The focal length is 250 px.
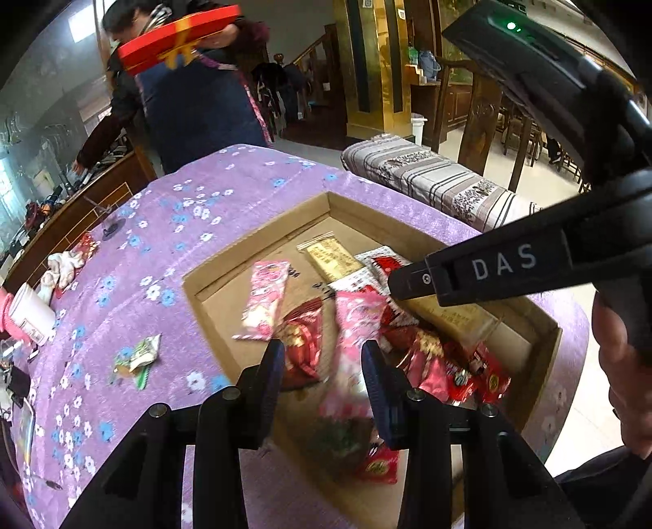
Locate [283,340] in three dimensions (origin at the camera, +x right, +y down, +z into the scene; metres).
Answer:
(-0.029, 0.044, 0.179)

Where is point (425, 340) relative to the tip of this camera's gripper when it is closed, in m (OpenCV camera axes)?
(0.071, 0.006, 0.027)

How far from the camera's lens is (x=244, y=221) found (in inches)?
13.88

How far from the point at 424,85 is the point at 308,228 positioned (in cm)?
230.5

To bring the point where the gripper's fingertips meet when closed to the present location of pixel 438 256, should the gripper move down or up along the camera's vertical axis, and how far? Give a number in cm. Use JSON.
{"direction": "up", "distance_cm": 4.2}

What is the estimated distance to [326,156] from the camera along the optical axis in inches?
86.76

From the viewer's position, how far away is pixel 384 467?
0.400 ft

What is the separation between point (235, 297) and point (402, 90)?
224.5 centimetres

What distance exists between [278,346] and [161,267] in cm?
30.4

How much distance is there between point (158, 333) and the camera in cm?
24.0

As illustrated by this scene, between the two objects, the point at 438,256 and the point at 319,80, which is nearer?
the point at 438,256

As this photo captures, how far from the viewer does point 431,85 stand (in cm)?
169.3

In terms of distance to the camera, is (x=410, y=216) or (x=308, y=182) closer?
(x=410, y=216)

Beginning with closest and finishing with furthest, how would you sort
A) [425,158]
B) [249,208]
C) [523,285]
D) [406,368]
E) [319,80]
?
1. [523,285]
2. [406,368]
3. [249,208]
4. [425,158]
5. [319,80]

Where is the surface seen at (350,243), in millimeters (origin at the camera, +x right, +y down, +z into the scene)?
(32, -42, 283)

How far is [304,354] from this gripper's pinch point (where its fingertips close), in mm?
48

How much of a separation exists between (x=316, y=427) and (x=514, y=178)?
0.94 metres

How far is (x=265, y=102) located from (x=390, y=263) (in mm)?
3275

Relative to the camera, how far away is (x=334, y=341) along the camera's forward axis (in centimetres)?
20.4

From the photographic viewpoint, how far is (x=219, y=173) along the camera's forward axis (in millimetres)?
507

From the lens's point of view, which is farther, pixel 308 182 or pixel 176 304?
pixel 308 182

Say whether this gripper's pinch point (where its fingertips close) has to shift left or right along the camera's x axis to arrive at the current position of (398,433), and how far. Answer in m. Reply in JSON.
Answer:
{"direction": "right", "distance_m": 0.023}

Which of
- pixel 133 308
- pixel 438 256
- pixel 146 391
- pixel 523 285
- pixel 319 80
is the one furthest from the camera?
pixel 319 80

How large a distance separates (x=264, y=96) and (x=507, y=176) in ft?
9.41

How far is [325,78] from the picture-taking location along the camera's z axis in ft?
8.34

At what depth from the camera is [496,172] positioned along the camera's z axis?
182.2cm

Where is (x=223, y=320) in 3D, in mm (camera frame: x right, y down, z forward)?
(-100, 41, 238)
